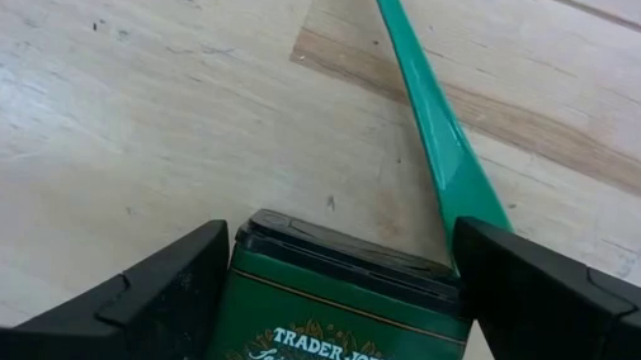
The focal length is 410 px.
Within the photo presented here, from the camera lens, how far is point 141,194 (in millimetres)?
122

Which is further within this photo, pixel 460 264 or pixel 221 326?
pixel 460 264

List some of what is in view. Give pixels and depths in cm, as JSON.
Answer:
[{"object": "green spice tin", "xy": [345, 327], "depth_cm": 9.0}, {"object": "green-handled spoon", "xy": [422, 112], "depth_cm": 11.5}]

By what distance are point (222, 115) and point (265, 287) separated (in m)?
0.055

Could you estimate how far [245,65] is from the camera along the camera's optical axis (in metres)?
0.120

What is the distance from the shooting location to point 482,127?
4.73 inches

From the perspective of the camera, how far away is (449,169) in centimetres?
11.5

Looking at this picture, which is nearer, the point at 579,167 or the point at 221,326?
the point at 221,326

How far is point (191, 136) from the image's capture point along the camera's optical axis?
121 mm

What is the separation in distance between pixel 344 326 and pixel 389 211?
42 mm

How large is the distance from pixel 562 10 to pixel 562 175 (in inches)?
1.87

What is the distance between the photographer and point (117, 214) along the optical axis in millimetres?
123

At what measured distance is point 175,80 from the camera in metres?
0.120

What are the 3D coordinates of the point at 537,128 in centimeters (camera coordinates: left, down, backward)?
(-6.3, -1.5, -12.0)

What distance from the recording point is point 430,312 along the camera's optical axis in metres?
0.092

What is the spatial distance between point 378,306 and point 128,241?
78mm

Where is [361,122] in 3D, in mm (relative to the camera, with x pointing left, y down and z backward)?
(-12, -17, -120)

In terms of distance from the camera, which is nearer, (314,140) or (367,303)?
(367,303)
